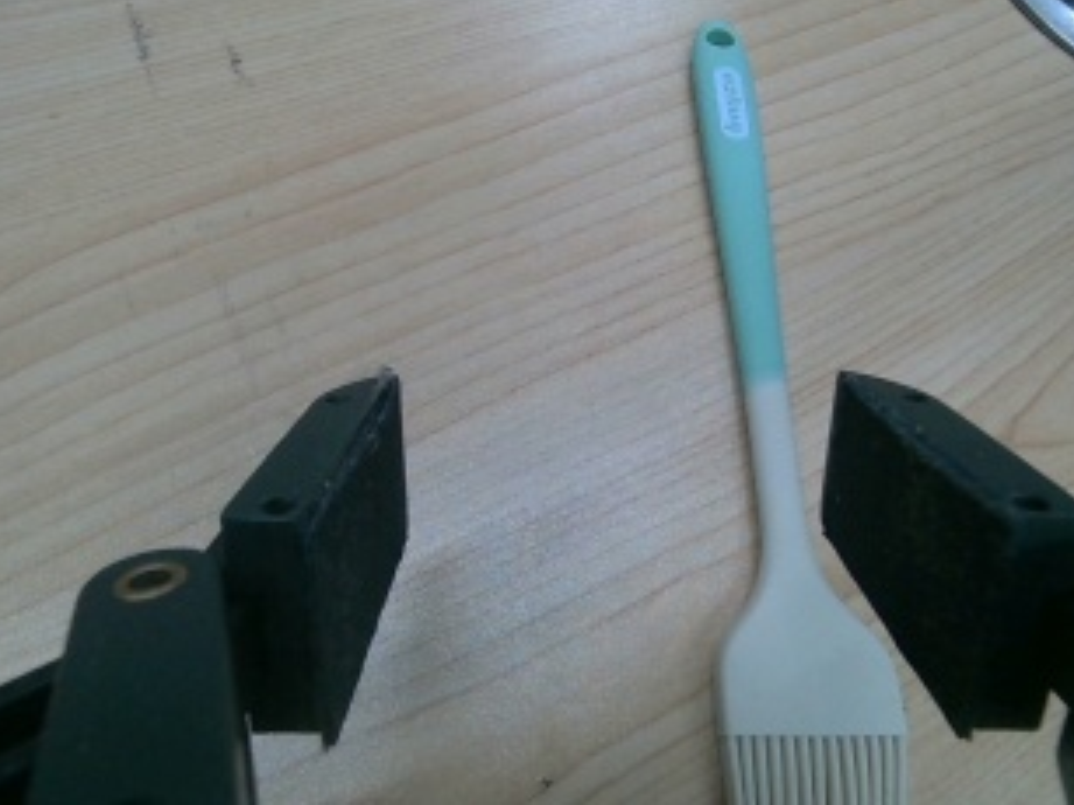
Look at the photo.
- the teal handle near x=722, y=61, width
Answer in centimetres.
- 1.4 centimetres
